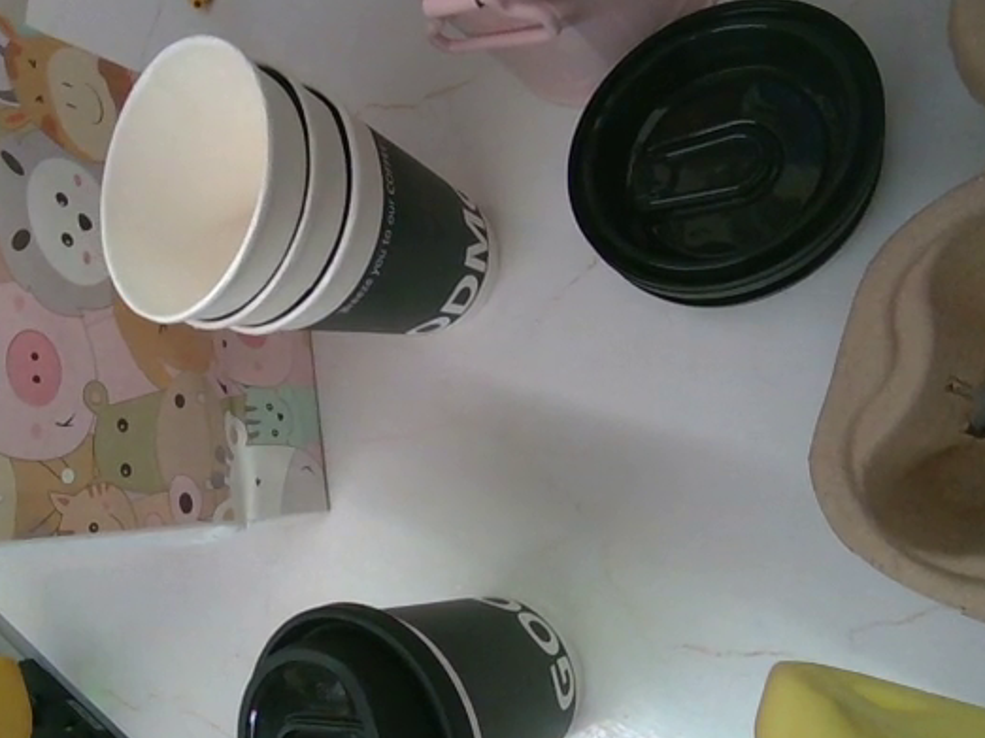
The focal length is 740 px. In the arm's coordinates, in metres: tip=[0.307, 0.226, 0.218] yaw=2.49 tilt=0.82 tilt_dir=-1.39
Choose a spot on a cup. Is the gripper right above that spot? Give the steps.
Cup: at (393, 723)
Going straight down, the gripper lands at: (761, 552)
Offset right in the image ~ -0.068 m
Offset up in the image ~ -0.041 m
Image right, in the arm's axes = (cos(yaw), sin(yaw)) = (cos(2.49), sin(2.49)) = (-0.795, 0.606)
Image up, in the arm's axes = (-sin(yaw), cos(yaw)) = (-0.606, -0.795)
Move = offset right * image right + offset up * image up = -0.068 * (-0.795, 0.606) + (-0.041) * (-0.606, -0.795) = (0.079, -0.009) m
Goal = tip + move = (0.307, 0.226) + (0.079, -0.009) = (0.386, 0.217) m
Length of the move = sqrt(0.079**2 + (-0.009)**2) = 0.080 m
Lined up (within 0.02 m)? 0.080 >= 0.02, so no
